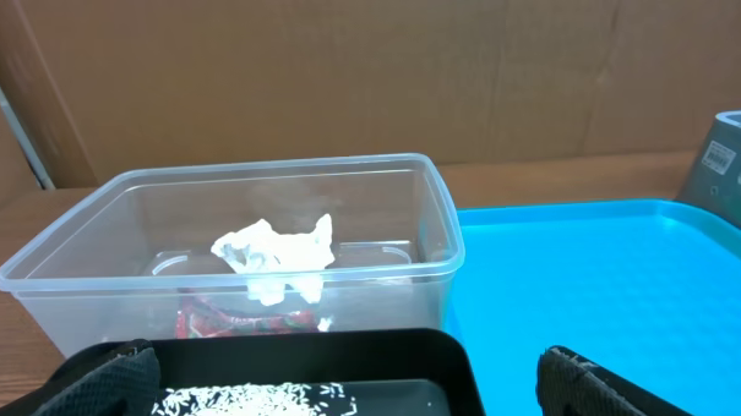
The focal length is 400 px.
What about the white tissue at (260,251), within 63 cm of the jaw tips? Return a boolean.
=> True
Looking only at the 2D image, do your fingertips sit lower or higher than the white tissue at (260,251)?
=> Lower
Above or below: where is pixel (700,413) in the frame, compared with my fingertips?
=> Below
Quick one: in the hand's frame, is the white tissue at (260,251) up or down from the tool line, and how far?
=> Down 10.3 cm
